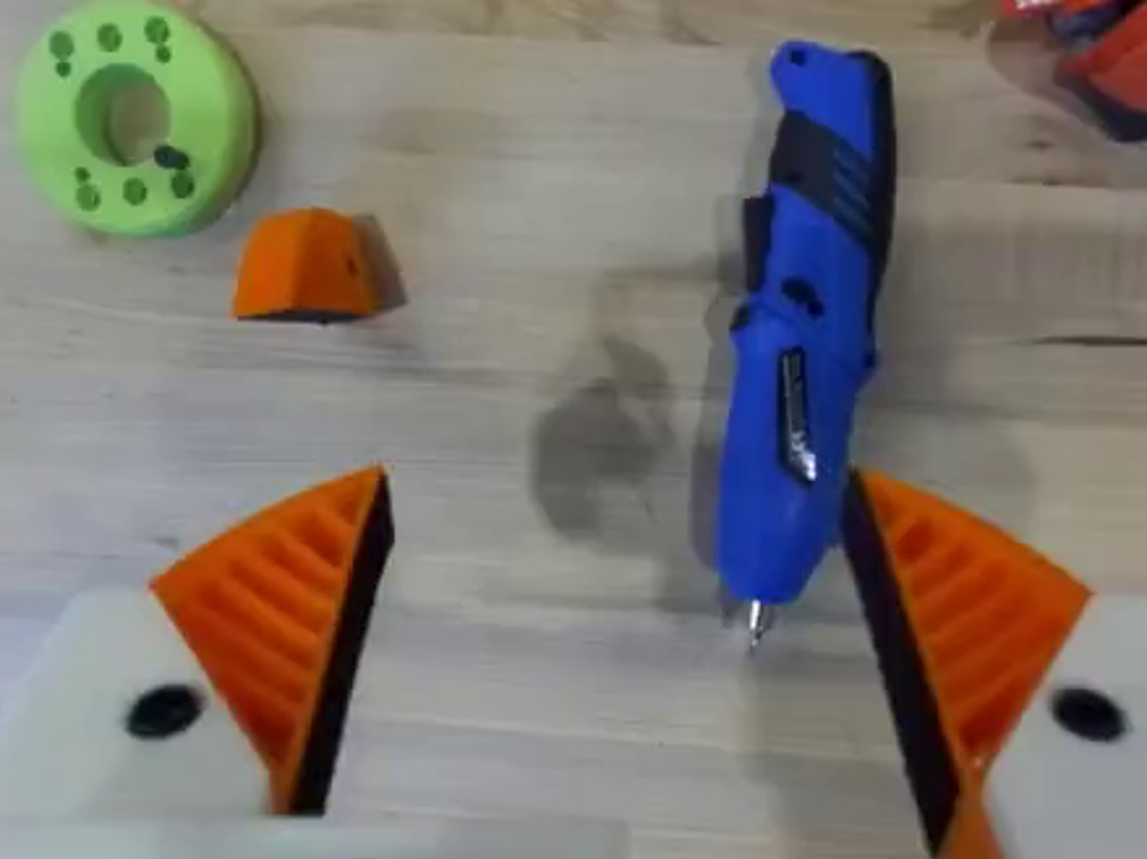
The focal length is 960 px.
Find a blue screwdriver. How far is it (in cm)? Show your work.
Pixel: (821, 212)
Opposite edges: (783, 601), (832, 50)
Apparent span = sqrt((832 - 783)**2 + (601 - 50)**2) = 553 px
True span ~ 19.7 cm
Depth = focal length * true span / apparent span = 960 * 19.7 / 553 = 34.2 cm
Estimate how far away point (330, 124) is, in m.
0.379
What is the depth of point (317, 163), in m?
0.381
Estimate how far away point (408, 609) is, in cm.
40.3
